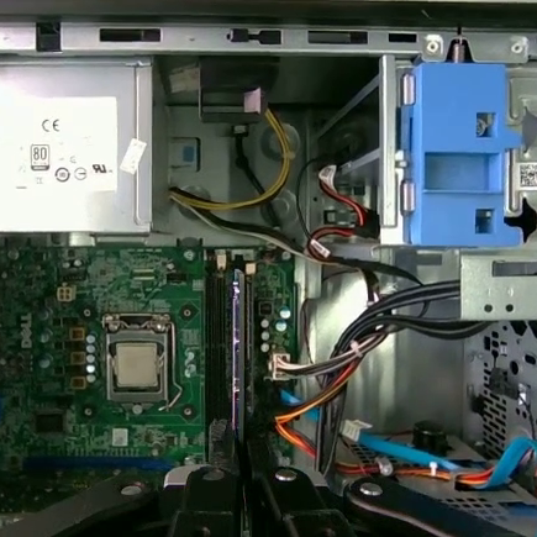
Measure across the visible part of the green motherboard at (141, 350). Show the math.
Actual size ≈ 16.3 cm
Edges: (141, 247), (141, 464)
Size in the image = 464 - 247 = 217 px
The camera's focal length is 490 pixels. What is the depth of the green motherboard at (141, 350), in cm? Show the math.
Depth = focal length × actual size / size in the image = 490 × 16.3 / 217 = 36.8 cm
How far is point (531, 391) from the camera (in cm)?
32.1
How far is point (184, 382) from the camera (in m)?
0.367
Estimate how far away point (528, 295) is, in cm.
22.3
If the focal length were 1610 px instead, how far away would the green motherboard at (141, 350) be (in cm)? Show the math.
Depth = focal length × actual size / size in the image = 1610 × 16.3 / 217 = 120.9 cm
